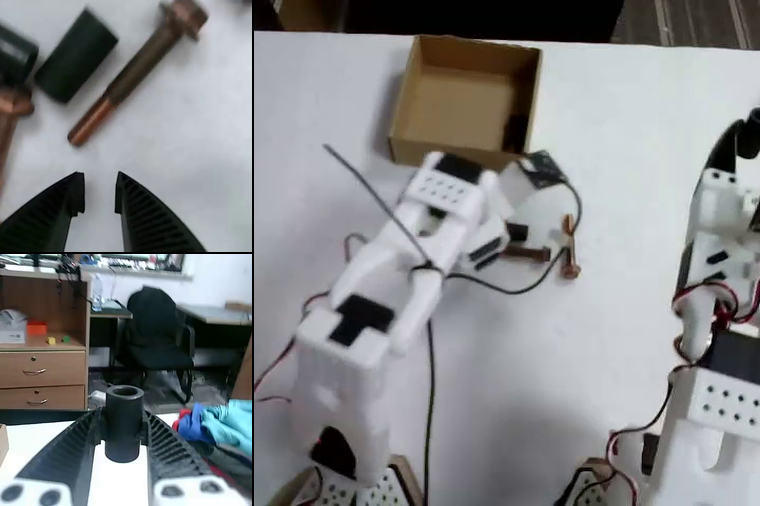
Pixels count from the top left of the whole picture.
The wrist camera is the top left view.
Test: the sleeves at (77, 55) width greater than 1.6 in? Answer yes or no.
no
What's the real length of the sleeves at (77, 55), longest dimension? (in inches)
1.5 in
